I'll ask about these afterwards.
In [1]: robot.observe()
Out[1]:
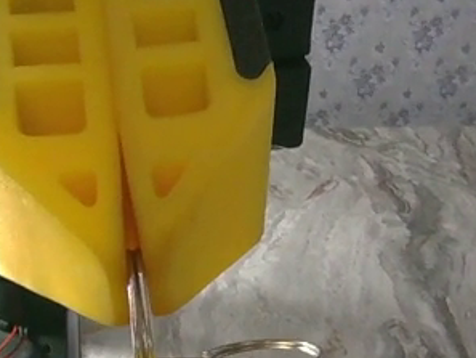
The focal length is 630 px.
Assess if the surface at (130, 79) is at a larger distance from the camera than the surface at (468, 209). no
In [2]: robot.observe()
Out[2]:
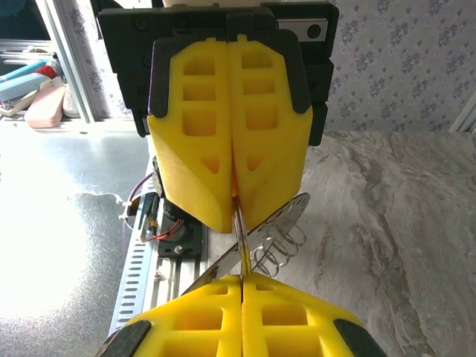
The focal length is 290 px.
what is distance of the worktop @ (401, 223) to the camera 21.2 inches
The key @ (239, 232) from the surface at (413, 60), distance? 31.4 inches
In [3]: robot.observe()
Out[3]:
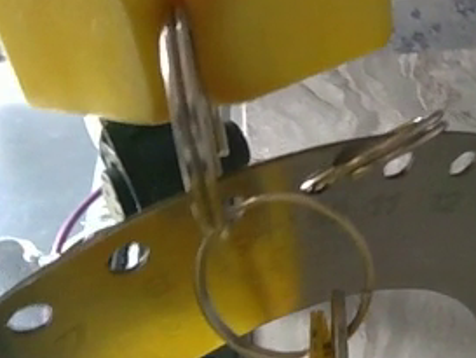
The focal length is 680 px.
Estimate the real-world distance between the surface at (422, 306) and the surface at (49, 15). 17.2 inches
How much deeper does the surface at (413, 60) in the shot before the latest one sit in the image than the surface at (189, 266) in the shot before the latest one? 9.2 inches
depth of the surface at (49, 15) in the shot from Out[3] 2.9 inches
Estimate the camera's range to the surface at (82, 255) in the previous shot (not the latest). 18.2 inches
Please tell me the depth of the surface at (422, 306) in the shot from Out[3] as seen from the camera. 18.5 inches
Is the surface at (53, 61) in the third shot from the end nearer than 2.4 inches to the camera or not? no
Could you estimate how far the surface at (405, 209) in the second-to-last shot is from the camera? 22.3 inches
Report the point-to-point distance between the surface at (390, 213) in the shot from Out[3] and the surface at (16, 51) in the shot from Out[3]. 3.1 inches
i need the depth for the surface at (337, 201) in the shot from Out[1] 26.7 inches
